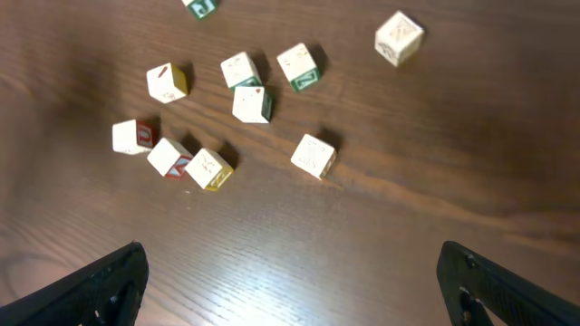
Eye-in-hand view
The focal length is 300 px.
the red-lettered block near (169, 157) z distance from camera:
29.9 centimetres
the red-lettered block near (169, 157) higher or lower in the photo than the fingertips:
higher
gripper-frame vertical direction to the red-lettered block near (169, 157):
down
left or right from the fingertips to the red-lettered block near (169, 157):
left
